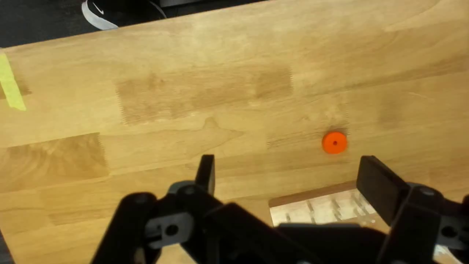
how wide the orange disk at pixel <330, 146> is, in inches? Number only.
1.6

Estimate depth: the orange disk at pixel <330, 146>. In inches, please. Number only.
17.1

